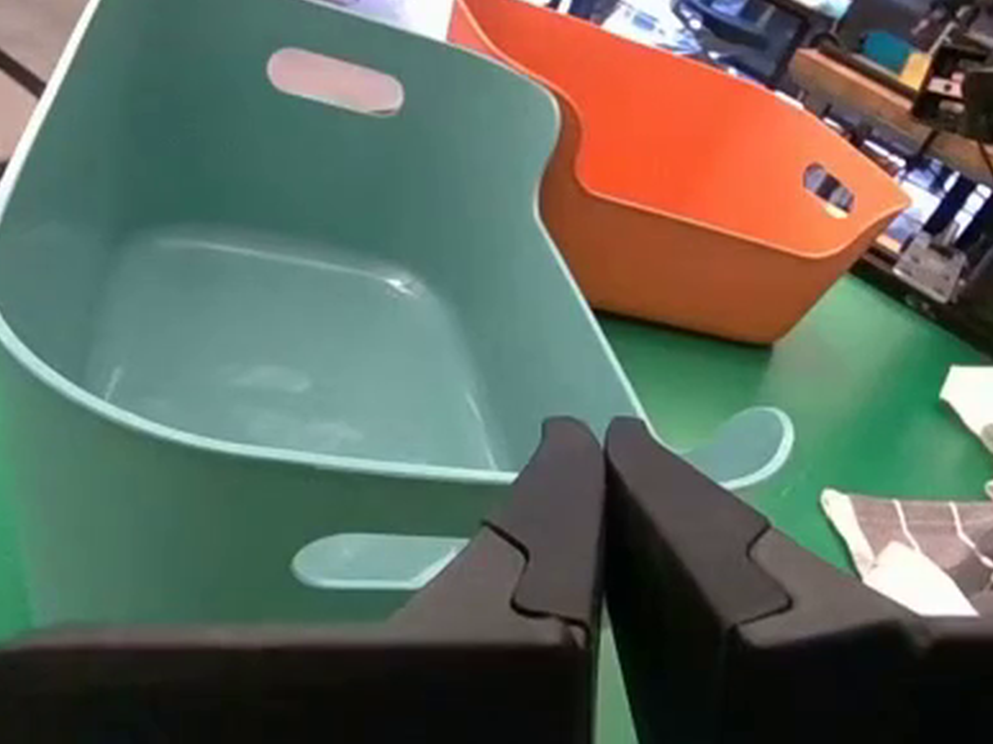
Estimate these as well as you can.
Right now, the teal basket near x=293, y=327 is 28 cm from the gripper tips.
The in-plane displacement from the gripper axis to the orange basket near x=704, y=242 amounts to 9 cm right and 6 cm down.
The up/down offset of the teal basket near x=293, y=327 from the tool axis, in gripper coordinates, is 7 cm down.
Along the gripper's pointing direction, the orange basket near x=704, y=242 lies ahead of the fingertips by 35 cm.
